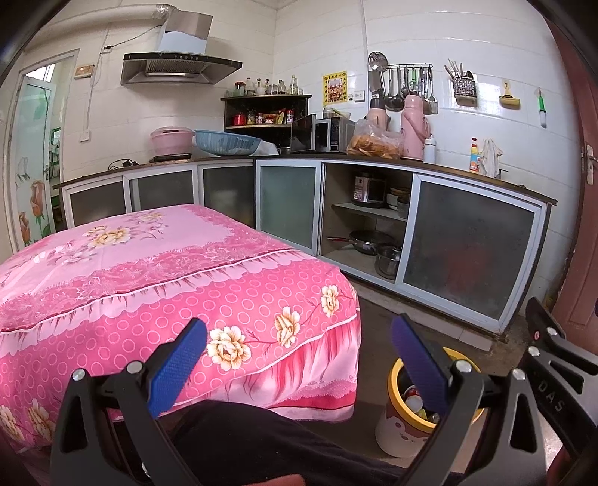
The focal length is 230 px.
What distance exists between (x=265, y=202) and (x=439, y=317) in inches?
53.22

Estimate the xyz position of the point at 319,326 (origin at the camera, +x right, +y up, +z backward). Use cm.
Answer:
(2.9, -10.5, -32.4)

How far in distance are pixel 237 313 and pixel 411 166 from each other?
0.93m

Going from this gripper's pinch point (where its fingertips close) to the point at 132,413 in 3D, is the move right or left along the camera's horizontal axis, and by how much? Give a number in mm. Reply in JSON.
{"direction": "left", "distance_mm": 48}

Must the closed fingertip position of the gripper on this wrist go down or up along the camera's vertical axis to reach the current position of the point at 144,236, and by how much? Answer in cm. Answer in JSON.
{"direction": "up", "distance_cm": 8.0}

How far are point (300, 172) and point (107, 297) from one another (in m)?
1.26

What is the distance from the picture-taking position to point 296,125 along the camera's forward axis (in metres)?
1.49

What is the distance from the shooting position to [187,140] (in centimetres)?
142.8

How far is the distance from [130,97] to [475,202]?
237.2 centimetres

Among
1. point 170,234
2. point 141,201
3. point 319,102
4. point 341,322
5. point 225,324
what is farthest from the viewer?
point 319,102

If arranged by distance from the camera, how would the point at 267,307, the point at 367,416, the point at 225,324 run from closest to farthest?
the point at 225,324, the point at 267,307, the point at 367,416

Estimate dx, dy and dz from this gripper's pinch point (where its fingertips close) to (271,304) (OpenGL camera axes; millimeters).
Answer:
(-35, -29, -154)

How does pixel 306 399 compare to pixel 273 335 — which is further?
pixel 306 399

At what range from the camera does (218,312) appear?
0.798ft

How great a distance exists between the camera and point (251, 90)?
70.14 inches

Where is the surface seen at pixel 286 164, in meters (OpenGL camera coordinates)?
(-0.081, 0.572, -1.379)

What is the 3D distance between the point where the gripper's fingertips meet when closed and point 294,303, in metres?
0.17

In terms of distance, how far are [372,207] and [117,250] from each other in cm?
131.5

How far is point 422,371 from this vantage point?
72 millimetres

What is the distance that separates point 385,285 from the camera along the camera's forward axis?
110.6 cm

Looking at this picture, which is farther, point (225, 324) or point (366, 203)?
point (366, 203)

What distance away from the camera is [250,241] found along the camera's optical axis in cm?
44.7

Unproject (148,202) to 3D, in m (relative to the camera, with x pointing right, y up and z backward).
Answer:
(-0.925, 0.318, -1.168)

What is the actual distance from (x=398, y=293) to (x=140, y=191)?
1.55 meters

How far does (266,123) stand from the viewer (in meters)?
1.90

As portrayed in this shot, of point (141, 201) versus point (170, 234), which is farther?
point (141, 201)

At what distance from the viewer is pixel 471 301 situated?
79.9 cm
